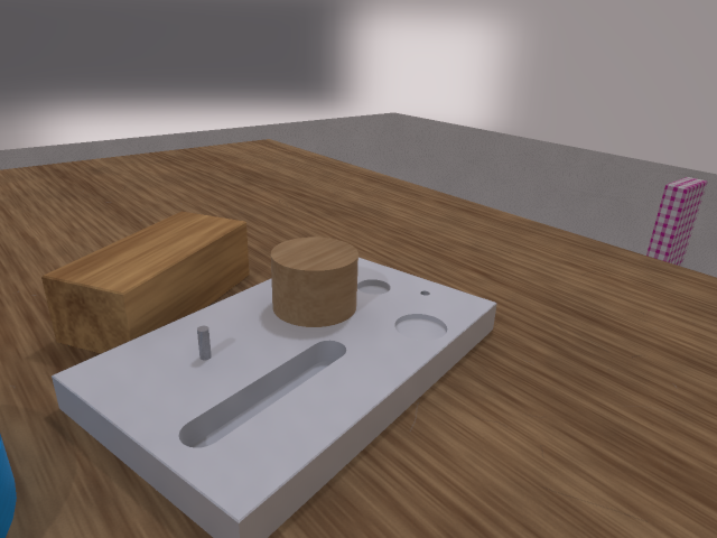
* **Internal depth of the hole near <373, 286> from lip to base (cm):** 0.4 centimetres
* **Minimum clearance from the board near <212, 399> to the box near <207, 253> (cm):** 0.6 centimetres
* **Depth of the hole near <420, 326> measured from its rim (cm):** 0.3 centimetres
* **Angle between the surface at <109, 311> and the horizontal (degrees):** 90 deg
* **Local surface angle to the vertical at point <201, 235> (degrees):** 90 deg
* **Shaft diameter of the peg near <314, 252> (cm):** 4.6 centimetres
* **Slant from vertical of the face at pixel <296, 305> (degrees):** 0 deg
